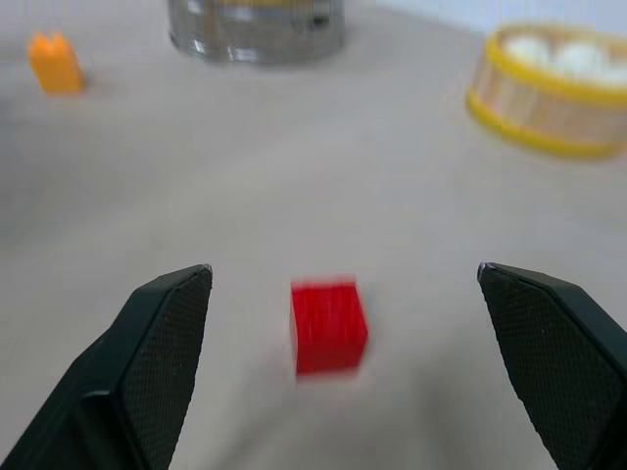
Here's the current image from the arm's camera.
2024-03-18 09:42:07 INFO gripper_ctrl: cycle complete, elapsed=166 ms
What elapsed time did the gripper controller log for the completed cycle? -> The log gives an elapsed time of 166 ms.
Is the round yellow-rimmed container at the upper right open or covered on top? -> It is open on top, with white rounded items visible inside.
camera to the red cube @ <329, 325> distance pls
Give it in cm. Roughly is fine. -> The depth is 16 cm.
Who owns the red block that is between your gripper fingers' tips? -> I can't tell who owns the red block from the photo.
The surface at <498, 293>: less than 5 cm from camera? -> No.
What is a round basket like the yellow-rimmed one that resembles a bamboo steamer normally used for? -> A basket like that is normally used for steaming food such as buns or dumplings.
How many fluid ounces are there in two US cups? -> There are 16 US fluid ounces in two US cups.
